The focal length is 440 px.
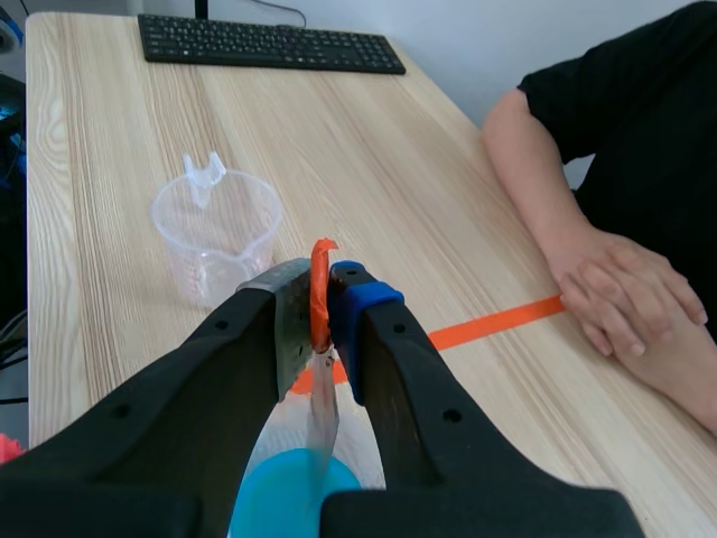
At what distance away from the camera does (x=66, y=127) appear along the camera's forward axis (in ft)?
1.565

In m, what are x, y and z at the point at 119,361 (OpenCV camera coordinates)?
(-0.182, 0.071, 0.323)

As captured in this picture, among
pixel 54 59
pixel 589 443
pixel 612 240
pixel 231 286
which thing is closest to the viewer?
pixel 231 286

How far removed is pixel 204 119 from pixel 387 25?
18.80 inches

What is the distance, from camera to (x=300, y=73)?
2.245 feet

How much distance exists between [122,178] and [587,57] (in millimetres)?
568

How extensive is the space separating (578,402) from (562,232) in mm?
192

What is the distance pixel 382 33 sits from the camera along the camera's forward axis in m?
0.856

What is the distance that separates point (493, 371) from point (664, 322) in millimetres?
160

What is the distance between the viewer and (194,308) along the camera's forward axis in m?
0.368

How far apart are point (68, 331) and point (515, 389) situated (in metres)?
0.369

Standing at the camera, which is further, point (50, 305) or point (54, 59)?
point (54, 59)

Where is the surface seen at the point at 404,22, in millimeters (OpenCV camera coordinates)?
(77, -463, 829)

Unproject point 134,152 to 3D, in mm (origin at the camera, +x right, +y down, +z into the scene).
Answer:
(-251, -124, 476)

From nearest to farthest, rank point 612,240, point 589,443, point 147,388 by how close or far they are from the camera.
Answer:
point 147,388, point 589,443, point 612,240

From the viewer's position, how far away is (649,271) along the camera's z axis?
1.332 feet

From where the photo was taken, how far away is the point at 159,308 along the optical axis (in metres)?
0.360

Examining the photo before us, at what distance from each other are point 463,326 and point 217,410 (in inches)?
14.43

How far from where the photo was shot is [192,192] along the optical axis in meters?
0.354

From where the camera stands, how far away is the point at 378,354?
0.293 feet

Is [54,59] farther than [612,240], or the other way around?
[54,59]

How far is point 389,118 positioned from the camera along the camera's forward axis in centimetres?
65.6
